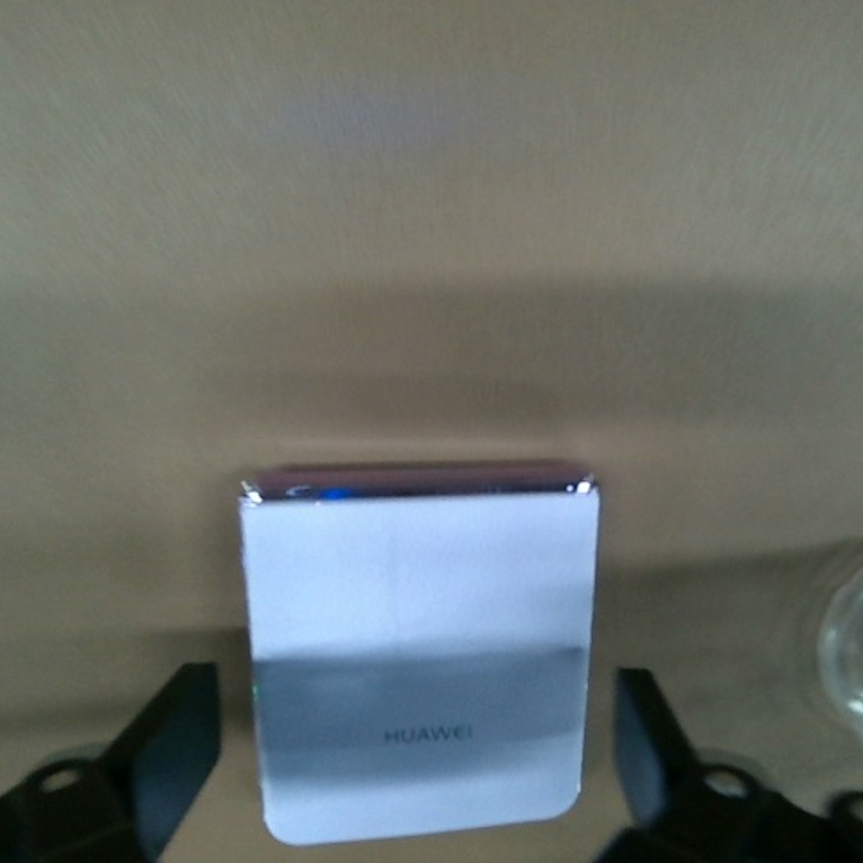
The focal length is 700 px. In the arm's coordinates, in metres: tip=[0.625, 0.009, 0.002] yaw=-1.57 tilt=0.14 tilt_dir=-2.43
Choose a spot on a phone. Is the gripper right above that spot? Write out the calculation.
Phone: at (419, 648)
Where the gripper would land: (424, 687)
Gap right in the image ≈ -0.001 m
Gap up in the image ≈ 0.017 m
Image right, in the arm's axes = (cos(yaw), sin(yaw)) = (cos(-1.57), sin(-1.57)) = (0.001, -1.000)
Image up, in the arm's axes = (-sin(yaw), cos(yaw)) = (1.000, 0.001)
Move = gap right × image right + gap up × image up = -0.001 × (0.001, -1.000) + 0.017 × (1.000, 0.001) = (0.017, 0.001) m
Goal = tip + move = (0.625, 0.009) + (0.017, 0.001) = (0.642, 0.010) m
Length of the move = √(0.017² + 0.001²) = 0.017 m
Lined up (within 0.02 m)? 0.017 < 0.02, so yes
